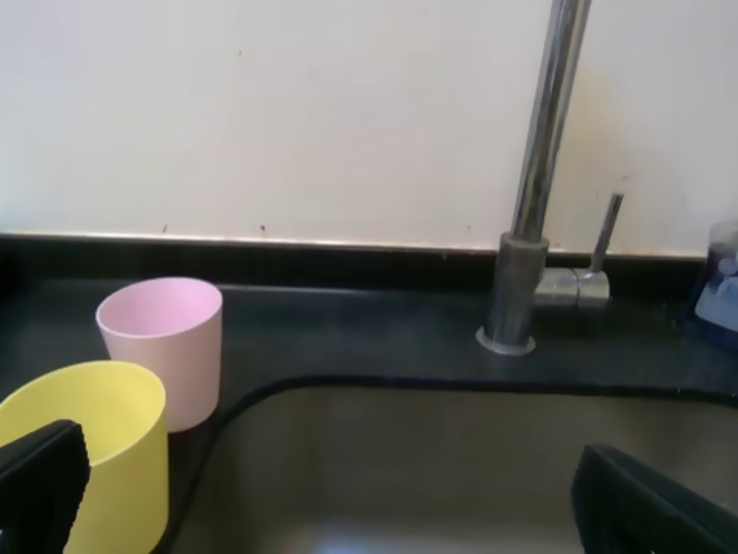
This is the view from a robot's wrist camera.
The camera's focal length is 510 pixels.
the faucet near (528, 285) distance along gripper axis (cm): 27.6
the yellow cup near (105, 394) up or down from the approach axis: down
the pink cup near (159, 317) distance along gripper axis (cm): 22.3
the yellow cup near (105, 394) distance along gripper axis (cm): 13.4
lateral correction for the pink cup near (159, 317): left
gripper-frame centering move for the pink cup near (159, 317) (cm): left by 12.2; down by 11.0
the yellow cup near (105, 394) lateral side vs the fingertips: left
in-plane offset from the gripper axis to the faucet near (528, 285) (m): right by 0.149; down by 0.111
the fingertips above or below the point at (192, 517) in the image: above
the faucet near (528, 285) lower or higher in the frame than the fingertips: higher
